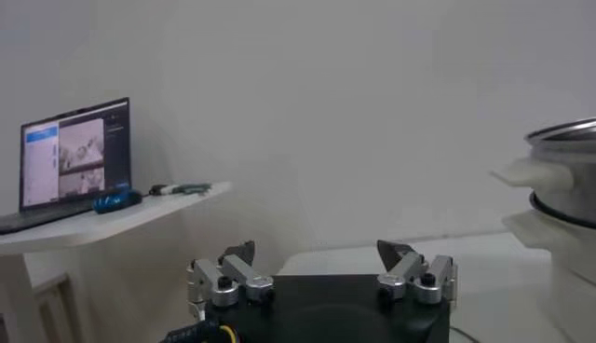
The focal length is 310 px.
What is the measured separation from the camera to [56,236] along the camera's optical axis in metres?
0.350

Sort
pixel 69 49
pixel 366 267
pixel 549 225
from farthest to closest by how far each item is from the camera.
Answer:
pixel 69 49 > pixel 366 267 > pixel 549 225

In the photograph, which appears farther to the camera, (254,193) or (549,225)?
(254,193)

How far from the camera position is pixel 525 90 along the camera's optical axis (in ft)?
1.921

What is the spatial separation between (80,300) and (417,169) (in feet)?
3.536

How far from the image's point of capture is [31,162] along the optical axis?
2.513 feet

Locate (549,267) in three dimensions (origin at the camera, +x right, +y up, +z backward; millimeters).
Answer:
(383, -142, -465)

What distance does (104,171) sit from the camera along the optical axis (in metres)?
0.701

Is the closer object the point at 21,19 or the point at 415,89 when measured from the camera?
the point at 415,89

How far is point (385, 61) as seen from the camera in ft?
2.113

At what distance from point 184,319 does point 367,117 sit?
0.745 meters

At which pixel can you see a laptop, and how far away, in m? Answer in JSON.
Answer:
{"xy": [75, 154], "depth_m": 0.731}

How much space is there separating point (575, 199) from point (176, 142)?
78.6 centimetres

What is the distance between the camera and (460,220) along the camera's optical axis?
0.654 m

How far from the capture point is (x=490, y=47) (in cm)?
59.0

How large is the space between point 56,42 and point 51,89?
13.3 centimetres

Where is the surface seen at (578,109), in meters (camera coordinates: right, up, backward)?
(0.520, 0.121, -0.567)

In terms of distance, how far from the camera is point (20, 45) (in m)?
0.882
